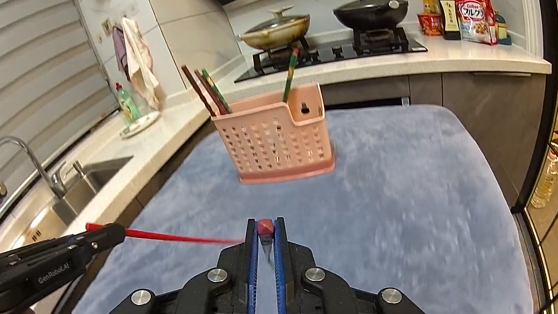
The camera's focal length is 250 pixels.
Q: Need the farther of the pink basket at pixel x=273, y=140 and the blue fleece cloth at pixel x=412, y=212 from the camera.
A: the pink basket
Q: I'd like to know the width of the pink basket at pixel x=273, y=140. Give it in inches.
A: 7.0 in
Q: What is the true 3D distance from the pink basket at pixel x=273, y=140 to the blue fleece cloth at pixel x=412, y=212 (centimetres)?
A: 24.6 cm
